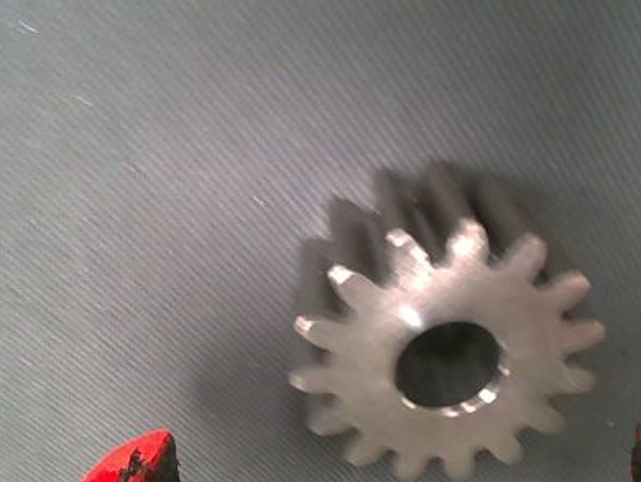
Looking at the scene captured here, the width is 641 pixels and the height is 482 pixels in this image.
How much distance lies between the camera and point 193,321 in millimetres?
110

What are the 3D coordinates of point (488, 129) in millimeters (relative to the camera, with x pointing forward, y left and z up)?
(97, -26, 17)

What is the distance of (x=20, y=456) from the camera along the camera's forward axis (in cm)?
12.1

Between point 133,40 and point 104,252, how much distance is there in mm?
34

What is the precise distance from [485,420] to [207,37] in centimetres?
6.7

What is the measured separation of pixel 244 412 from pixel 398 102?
0.207 ft

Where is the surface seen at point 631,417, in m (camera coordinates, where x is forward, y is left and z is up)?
(0.121, -0.063, -0.035)

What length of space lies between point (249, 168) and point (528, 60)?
4.5 cm

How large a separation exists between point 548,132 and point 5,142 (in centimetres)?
8.2

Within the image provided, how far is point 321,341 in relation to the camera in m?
0.083

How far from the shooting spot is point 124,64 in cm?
9.2

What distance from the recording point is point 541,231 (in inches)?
4.10

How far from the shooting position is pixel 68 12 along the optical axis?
0.292 feet

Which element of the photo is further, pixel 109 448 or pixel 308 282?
pixel 109 448

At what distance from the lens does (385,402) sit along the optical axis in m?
0.086

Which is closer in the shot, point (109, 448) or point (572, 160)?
point (572, 160)

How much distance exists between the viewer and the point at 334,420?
3.45 inches

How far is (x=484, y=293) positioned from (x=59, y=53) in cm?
6.7

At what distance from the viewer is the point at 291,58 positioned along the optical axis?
3.62 inches

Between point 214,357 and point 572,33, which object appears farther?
point 214,357

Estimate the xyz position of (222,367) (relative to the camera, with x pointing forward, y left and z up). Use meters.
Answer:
(0.114, 0.018, -0.023)
